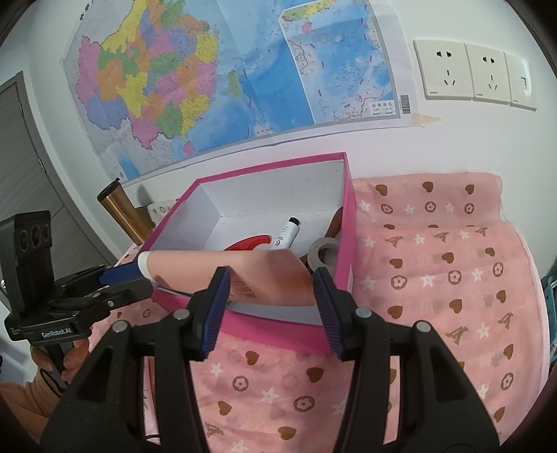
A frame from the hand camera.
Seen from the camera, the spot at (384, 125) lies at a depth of 25.8 cm.
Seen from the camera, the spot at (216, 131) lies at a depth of 36.8 cm.
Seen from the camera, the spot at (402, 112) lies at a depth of 23.6 cm.
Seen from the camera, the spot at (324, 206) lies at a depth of 35.1 cm.
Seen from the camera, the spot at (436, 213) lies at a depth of 27.4 cm.
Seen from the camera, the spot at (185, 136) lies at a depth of 39.9 cm.
